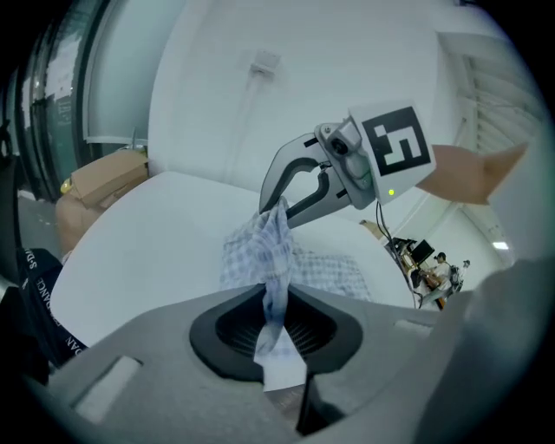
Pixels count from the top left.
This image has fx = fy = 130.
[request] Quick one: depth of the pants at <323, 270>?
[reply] Approx. 12.8 in.
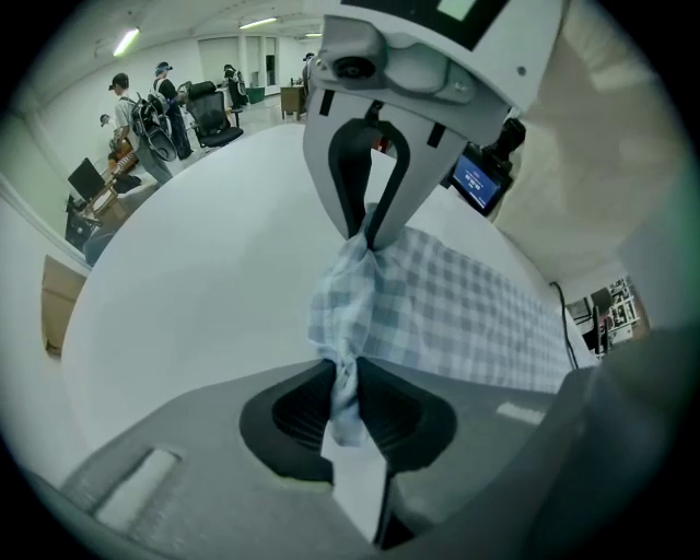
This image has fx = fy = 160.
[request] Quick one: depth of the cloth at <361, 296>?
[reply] Approx. 4.7 in.
